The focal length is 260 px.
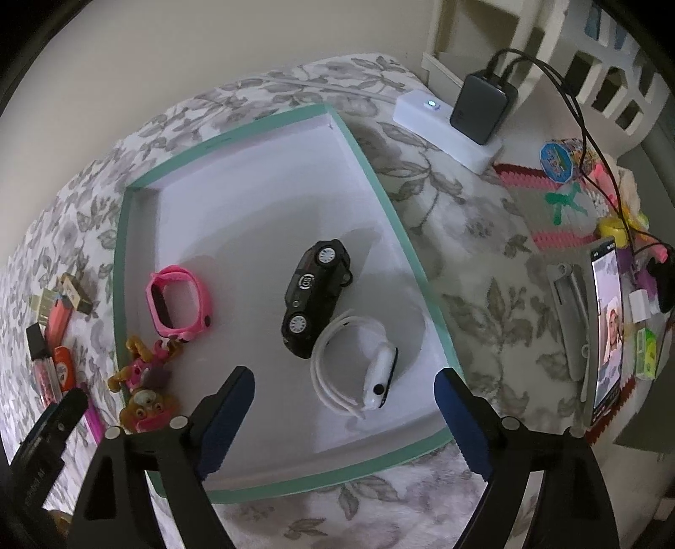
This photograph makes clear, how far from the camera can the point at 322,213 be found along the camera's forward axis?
19.4 centimetres

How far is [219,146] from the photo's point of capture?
20.2 cm

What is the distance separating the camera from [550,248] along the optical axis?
0.665 ft

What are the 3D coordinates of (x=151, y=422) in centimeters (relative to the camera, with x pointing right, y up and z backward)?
(-12.5, -8.2, -12.2)

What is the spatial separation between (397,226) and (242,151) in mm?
176

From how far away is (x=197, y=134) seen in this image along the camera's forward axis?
9.22 inches

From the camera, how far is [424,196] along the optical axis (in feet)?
0.659

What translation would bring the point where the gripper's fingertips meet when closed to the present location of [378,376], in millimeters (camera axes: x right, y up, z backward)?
(18, -4, -1)

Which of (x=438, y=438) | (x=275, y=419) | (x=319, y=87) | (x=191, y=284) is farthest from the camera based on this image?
(x=319, y=87)

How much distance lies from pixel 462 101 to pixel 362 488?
0.313 m

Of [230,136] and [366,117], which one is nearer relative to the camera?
[230,136]

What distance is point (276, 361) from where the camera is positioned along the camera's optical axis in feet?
0.544

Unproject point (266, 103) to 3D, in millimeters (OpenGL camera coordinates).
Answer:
(-92, 237, -243)

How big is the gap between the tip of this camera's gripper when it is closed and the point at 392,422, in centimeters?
6.1

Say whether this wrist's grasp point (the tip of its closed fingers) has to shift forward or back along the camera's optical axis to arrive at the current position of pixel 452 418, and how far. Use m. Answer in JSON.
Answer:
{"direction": "back", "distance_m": 0.045}

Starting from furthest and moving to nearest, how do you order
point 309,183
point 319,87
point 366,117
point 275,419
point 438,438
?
point 319,87 > point 366,117 > point 309,183 > point 275,419 > point 438,438

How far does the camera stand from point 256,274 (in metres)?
0.182

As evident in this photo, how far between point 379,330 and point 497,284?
104 millimetres

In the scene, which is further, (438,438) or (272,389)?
(272,389)

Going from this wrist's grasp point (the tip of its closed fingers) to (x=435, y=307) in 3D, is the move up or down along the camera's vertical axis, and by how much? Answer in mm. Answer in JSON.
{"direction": "up", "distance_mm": 31}

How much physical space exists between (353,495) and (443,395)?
0.113 m

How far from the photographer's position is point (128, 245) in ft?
0.591

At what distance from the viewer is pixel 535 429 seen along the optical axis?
0.483 ft

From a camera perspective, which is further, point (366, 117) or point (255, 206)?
point (366, 117)

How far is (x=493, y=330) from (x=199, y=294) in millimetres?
216

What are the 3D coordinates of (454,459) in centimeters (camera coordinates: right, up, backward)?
(8.0, -11.5, -14.6)

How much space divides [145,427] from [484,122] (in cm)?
34.8
